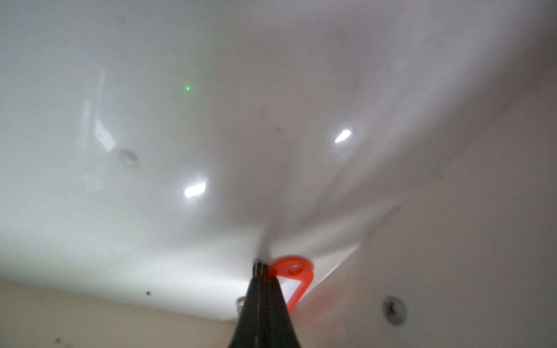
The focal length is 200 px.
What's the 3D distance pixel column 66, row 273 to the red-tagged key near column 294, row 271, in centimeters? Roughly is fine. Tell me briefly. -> Estimated: 11cm.
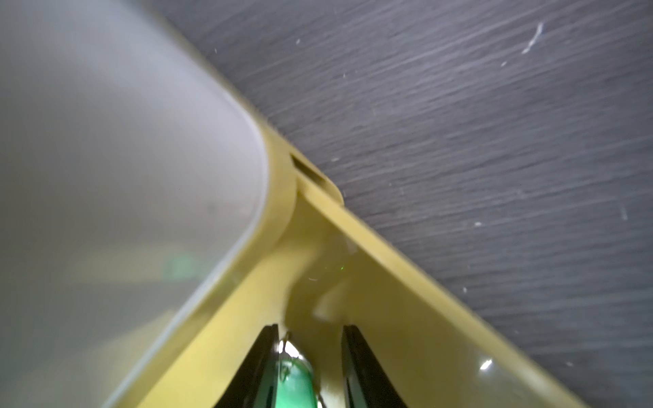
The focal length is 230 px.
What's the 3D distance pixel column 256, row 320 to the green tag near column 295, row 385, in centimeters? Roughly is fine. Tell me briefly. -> Estimated: 3cm.
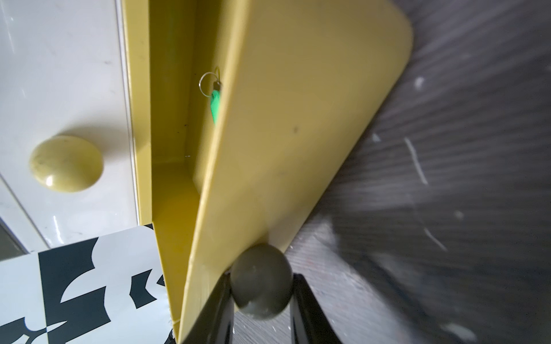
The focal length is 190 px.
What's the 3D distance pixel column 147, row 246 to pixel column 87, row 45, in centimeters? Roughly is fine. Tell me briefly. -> Estimated: 74cm.
